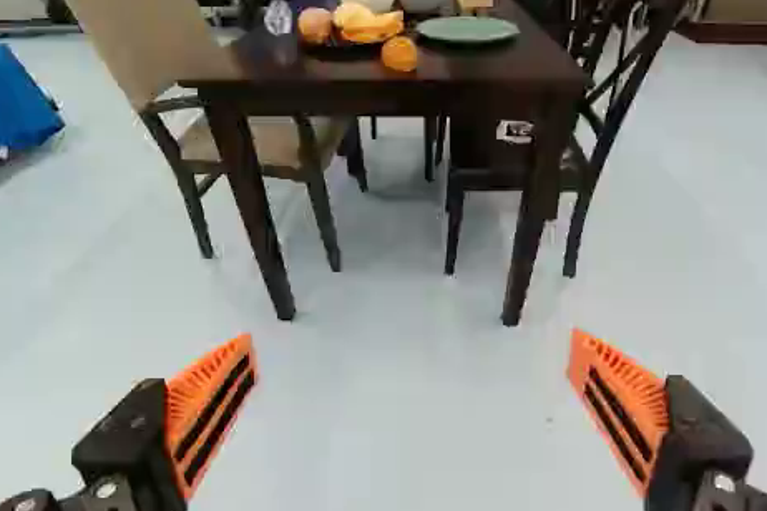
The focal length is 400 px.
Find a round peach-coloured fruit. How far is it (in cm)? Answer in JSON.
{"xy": [312, 25], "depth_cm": 89.1}
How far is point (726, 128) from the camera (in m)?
2.28
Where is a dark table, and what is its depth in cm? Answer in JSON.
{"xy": [364, 97], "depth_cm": 74.3}
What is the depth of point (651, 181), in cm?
181.9
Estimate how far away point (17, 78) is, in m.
1.97
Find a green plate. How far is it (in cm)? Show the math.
Position in the image: (470, 29)
Opposite edges: (417, 30), (518, 30)
Span in pixels = 518 - 417 = 101 px
Actual span ≈ 25.0 cm
Depth = focal length × actual span / span in pixels = 400 × 25.0 / 101 = 99.0 cm
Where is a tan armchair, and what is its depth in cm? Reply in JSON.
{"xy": [156, 34], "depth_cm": 105.2}
